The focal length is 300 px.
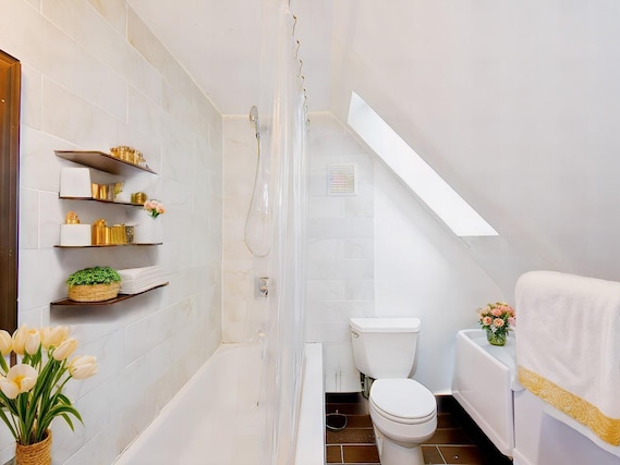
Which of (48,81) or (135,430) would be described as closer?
(48,81)

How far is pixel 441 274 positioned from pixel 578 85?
1764 mm

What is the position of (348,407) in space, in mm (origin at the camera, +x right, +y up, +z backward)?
(293, -1344, -2317)

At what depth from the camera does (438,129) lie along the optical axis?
4.43 ft

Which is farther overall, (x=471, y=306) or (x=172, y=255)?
(x=471, y=306)

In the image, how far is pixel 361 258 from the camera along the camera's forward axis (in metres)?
2.36

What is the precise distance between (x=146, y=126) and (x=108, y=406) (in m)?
1.19

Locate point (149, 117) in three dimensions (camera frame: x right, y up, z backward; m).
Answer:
(-0.76, 0.55, -1.44)

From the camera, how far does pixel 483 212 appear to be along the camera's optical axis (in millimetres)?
1628

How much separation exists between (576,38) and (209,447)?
231 centimetres

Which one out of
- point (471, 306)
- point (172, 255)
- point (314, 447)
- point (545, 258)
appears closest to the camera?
point (314, 447)

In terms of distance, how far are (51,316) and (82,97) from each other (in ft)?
2.39

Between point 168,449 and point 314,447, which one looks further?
point 168,449

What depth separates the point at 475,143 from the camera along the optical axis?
1204mm

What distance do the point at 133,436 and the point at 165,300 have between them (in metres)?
0.59

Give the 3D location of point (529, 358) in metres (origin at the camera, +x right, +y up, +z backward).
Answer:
(0.83, -0.48, -1.14)

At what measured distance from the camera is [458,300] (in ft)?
7.57

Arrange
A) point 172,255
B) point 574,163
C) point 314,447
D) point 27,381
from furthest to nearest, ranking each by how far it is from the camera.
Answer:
point 172,255
point 314,447
point 574,163
point 27,381

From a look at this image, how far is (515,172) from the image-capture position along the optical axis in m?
1.14

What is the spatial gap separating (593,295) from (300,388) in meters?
1.30

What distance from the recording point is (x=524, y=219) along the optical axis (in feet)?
4.36

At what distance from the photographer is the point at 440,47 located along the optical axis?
0.95m

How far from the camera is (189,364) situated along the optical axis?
1.85 meters
